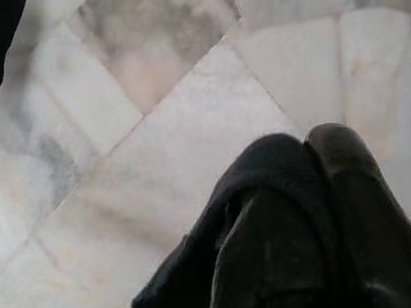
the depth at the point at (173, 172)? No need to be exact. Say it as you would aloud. Seventy-six centimetres
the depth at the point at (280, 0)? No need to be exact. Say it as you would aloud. Eighty-six centimetres
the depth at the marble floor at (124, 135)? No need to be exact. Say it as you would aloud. Eighty-one centimetres
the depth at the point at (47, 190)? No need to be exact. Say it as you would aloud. Seventy-nine centimetres
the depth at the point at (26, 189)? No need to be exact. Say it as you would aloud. Eighty centimetres
